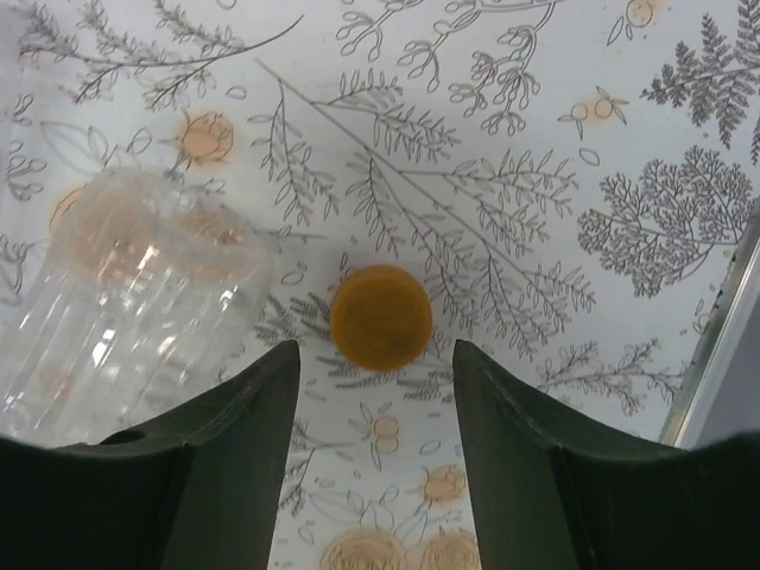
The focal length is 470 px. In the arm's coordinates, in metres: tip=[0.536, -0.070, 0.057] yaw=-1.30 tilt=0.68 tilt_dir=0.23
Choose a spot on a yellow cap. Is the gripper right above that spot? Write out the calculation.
Yellow cap: pixel (381, 321)
Where the gripper would land: (374, 325)
Error right in the picture ≈ 0.003 m
Error up in the picture ≈ 0.002 m
Picture right, in the arm's axes = (cos(yaw), sin(yaw)) = (cos(-1.30), sin(-1.30)) = (0.267, -0.964)
Picture up, in the arm's axes = (-sin(yaw), cos(yaw)) = (0.964, 0.267)
Move = error right × picture right + error up × picture up = 0.003 × (0.267, -0.964) + 0.002 × (0.964, 0.267) = (0.003, -0.002) m
New position = tip + move = (0.536, -0.070) + (0.003, -0.002) = (0.539, -0.072) m
Distance to move = √(0.003² + (-0.002)²) = 0.004 m
Lined up (within 0.02 m)? 0.004 < 0.02, so yes
